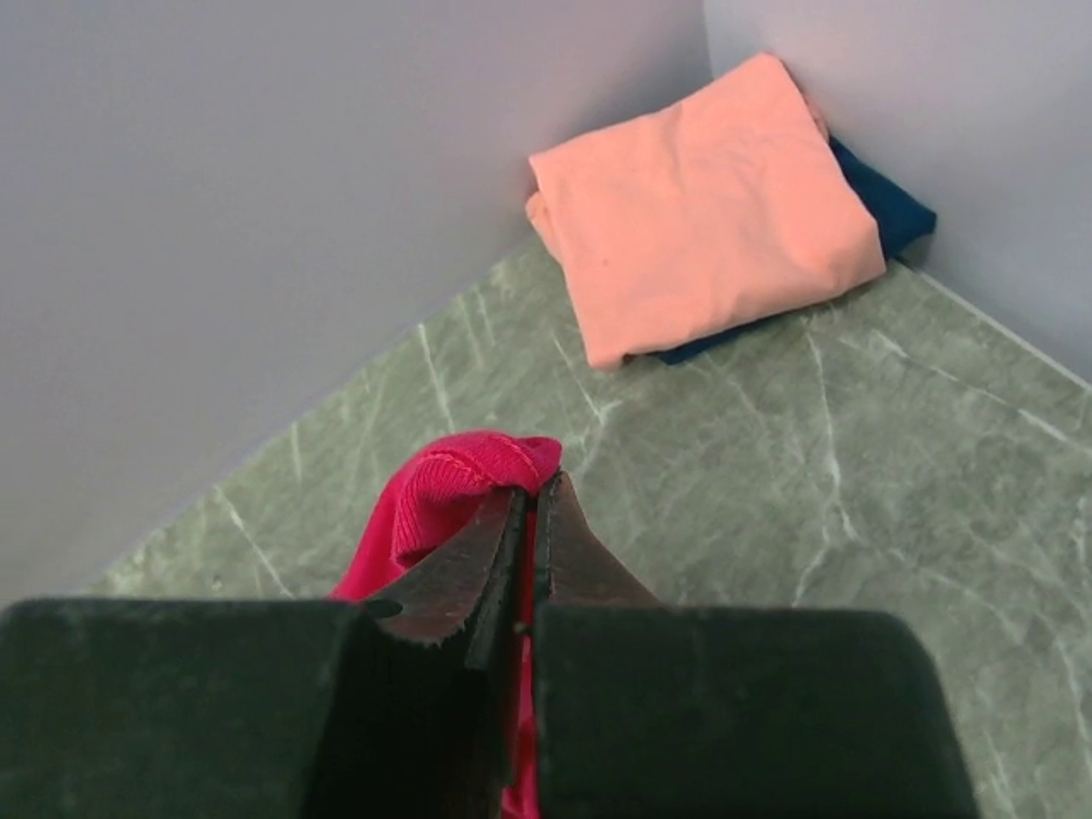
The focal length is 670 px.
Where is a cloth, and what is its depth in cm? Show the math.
Position in the image: (691, 191)
Opposite edges: (565, 279), (833, 159)
Size in pixels = sqrt((833 - 565)^2 + (279 - 159)^2) = 294 px
Physical size: about 21.9 cm
Depth = focal length * physical size / size in pixels = 670 * 21.9 / 294 = 49.9 cm
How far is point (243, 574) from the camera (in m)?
0.568
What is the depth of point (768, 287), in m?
0.485
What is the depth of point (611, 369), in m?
0.514
